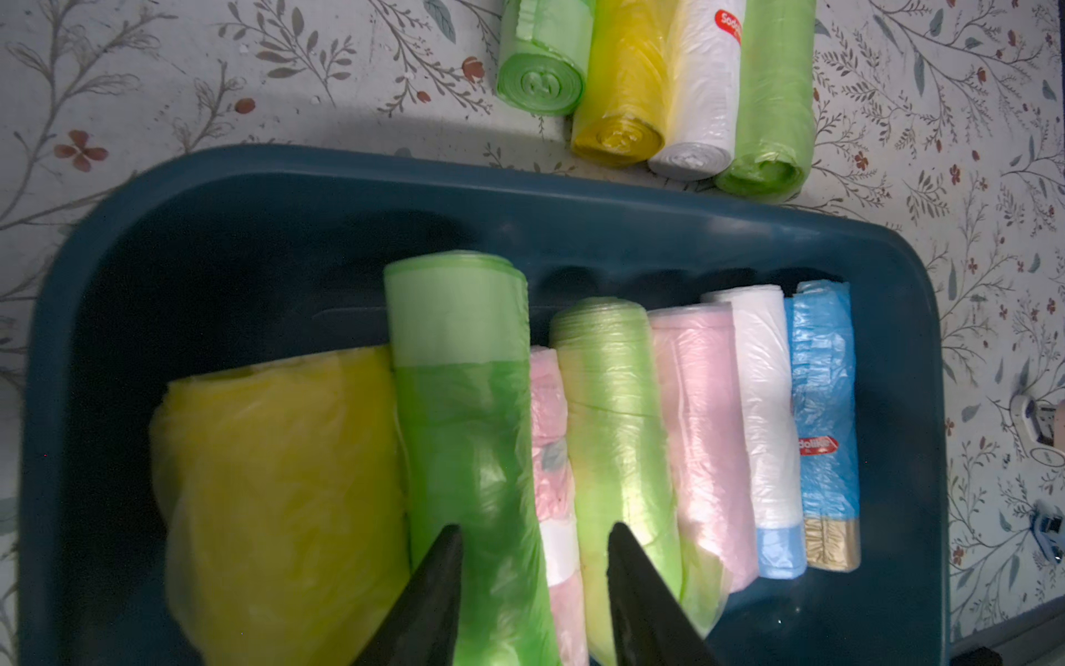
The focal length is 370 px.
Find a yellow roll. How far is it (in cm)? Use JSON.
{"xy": [619, 119], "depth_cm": 17.5}
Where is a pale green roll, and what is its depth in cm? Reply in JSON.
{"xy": [601, 334], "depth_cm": 15.4}
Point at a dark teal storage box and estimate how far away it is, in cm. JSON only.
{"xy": [223, 267], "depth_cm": 12.6}
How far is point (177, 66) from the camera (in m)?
0.15
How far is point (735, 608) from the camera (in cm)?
23.7
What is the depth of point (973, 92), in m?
0.34
